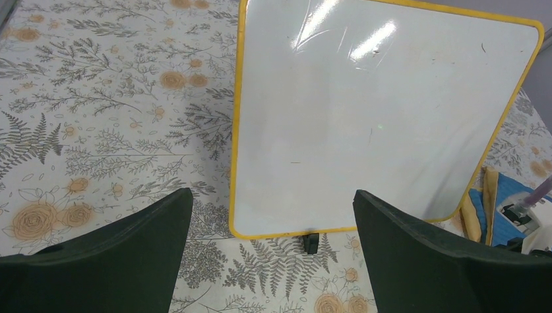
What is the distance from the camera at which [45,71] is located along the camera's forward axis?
410 mm

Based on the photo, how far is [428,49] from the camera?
0.949 feet

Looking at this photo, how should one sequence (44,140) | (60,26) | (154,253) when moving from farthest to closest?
(60,26), (44,140), (154,253)

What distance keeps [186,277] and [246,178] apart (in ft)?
0.459

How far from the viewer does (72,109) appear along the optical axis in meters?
0.393

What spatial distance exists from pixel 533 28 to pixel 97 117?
1.797 ft

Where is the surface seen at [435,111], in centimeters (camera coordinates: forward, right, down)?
(32.8, 18.7, -5.2)

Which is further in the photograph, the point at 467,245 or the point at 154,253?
the point at 154,253

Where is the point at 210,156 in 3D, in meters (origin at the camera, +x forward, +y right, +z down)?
(0.412, -0.095, 0.000)

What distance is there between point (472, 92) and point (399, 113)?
0.316 ft

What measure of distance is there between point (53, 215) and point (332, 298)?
352mm

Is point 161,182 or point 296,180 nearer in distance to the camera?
point 296,180

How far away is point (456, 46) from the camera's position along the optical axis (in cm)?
29.6

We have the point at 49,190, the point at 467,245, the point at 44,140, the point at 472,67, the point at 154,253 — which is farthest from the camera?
the point at 44,140

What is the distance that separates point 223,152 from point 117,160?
0.462ft

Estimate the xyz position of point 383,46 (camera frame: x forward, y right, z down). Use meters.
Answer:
(0.277, 0.106, -0.108)

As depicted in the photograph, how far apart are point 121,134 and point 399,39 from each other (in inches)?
14.44

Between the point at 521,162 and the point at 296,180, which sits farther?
the point at 521,162

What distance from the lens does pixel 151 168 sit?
15.02 inches

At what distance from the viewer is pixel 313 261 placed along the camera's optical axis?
377 millimetres

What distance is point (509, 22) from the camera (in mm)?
299

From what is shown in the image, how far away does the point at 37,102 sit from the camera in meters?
0.384

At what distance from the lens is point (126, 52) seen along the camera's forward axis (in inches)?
18.24
